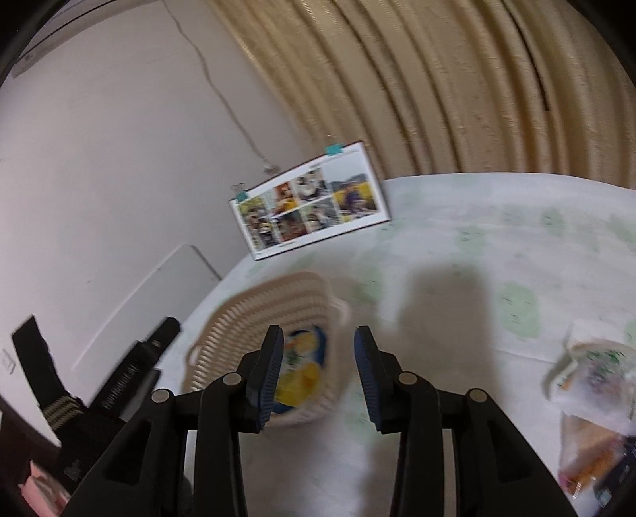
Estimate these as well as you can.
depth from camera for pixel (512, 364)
14.1 centimetres.

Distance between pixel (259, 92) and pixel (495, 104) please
98.8 centimetres.

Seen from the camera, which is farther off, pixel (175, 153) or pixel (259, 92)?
Pixel (259, 92).

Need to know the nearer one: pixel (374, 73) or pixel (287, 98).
Pixel (374, 73).

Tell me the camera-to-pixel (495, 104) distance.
46.6 centimetres.

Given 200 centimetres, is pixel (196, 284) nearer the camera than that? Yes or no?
Yes.

